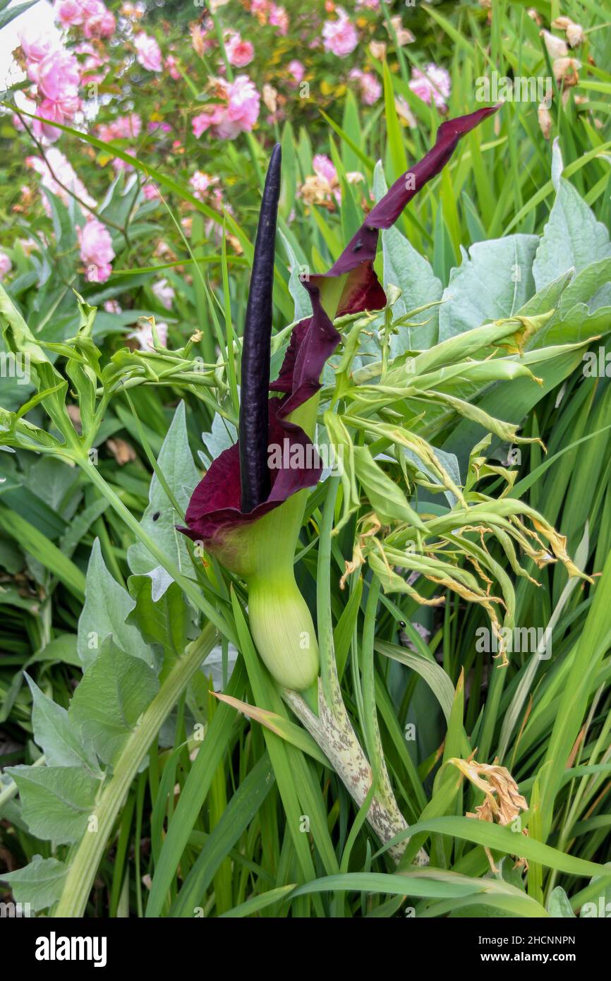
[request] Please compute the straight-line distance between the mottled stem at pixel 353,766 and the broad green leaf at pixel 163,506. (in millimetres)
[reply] 310 millimetres
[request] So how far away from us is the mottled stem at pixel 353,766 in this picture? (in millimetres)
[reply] 912 millimetres
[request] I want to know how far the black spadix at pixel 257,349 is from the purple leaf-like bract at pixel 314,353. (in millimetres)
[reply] 45 millimetres
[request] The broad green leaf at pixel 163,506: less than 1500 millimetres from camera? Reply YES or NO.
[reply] YES
